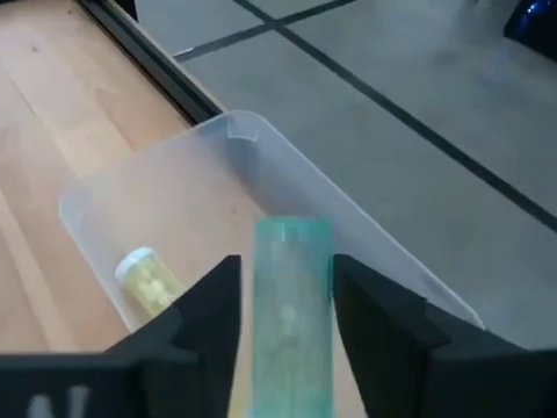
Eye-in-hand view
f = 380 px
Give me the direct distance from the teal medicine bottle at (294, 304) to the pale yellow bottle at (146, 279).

About 0.15 m

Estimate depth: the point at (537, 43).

About 2.05 m

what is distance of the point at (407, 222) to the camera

About 1.32 m

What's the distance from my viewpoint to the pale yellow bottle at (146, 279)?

About 0.22 m

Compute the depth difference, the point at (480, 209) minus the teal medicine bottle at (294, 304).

About 1.29 m

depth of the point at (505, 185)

About 1.49 m

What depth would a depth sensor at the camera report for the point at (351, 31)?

About 2.03 m

